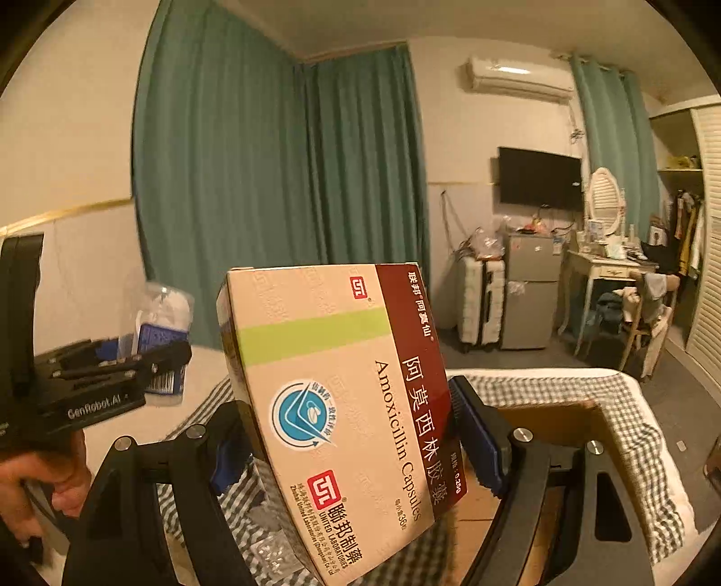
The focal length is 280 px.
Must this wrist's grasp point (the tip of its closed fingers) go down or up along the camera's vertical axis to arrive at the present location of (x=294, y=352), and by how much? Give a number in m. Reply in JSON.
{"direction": "up", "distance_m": 0.023}

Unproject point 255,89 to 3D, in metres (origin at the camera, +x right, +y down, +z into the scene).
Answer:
(-0.655, -1.330, 1.278)

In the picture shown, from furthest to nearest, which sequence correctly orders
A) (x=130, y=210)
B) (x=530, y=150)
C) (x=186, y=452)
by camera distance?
(x=530, y=150) → (x=130, y=210) → (x=186, y=452)

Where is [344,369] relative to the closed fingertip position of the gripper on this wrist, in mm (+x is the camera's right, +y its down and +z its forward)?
(-6, -17, -49)

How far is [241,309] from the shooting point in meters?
0.069

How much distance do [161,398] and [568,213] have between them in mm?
2415

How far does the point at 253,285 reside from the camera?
0.239 ft

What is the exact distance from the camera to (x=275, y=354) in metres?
0.071

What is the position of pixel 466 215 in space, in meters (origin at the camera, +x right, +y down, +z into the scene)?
(0.796, -0.650, 1.910)

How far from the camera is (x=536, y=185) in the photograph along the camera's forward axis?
1612 millimetres

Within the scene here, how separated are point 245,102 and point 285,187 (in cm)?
70.4

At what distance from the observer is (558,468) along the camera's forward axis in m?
0.057

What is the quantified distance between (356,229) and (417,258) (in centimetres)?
54.5

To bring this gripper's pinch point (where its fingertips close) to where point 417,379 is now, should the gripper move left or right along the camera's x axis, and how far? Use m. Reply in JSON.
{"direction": "right", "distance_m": 0.019}

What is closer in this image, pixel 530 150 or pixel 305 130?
pixel 530 150

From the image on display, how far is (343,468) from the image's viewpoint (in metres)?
0.072

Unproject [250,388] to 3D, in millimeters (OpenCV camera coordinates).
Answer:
(-28, 22, 65)

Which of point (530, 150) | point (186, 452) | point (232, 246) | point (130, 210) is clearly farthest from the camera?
point (530, 150)

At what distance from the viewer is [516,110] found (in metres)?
1.502

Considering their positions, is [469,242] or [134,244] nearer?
[134,244]

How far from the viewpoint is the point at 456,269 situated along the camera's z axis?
2015 mm

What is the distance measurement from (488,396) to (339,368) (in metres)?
0.565

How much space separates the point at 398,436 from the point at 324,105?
8.191 ft

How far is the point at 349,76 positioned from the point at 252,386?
2.565 meters

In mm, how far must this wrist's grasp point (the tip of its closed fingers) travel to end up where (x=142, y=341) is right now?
152

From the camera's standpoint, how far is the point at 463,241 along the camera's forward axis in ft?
6.474
